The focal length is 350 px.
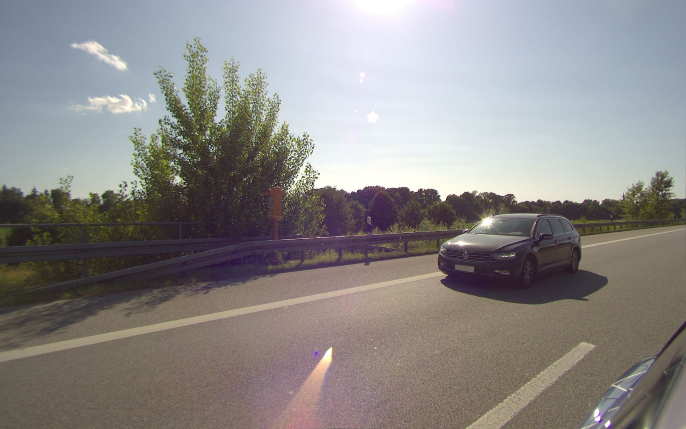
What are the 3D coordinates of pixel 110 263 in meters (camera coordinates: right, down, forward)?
(-6.05, 1.36, 9.43)

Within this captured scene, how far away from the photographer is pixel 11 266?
744cm

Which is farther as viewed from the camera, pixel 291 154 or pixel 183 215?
pixel 291 154

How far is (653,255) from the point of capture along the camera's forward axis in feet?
40.7

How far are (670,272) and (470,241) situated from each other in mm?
5346

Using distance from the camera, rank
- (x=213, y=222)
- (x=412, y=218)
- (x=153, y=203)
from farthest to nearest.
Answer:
(x=412, y=218), (x=153, y=203), (x=213, y=222)

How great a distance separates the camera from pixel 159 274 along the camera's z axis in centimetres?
707

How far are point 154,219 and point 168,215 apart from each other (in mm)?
427

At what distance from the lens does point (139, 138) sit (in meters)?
11.2

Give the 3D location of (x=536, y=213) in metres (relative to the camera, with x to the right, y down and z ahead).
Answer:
(4.66, 0.07, 8.37)

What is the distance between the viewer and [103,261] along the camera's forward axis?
8088mm

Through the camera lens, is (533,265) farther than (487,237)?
No

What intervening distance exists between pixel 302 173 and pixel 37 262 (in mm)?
7573

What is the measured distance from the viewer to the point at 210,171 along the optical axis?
10.6 meters

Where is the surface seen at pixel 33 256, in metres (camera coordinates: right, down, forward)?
(-6.03, 0.88, 7.02)

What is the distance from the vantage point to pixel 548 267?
24.7ft

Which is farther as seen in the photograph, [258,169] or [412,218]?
[412,218]

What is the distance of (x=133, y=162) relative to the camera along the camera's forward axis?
11137mm

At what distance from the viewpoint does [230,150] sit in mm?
10322

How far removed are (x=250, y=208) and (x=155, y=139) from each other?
3.83m

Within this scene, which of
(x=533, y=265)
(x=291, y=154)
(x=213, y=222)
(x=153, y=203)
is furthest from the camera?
(x=291, y=154)

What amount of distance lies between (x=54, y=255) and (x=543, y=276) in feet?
34.7

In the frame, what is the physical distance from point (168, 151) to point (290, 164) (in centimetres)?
384
